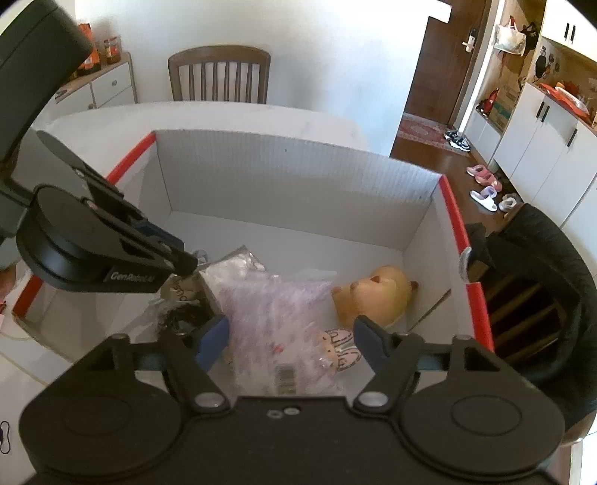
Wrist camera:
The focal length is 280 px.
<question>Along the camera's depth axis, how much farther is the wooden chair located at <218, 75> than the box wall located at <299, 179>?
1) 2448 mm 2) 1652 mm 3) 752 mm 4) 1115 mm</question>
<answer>3</answer>
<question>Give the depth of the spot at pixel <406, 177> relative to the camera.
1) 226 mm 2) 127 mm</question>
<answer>1</answer>
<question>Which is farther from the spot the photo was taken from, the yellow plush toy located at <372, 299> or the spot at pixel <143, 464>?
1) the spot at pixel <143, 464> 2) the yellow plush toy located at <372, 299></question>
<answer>2</answer>
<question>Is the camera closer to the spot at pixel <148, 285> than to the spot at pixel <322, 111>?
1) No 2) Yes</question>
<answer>2</answer>
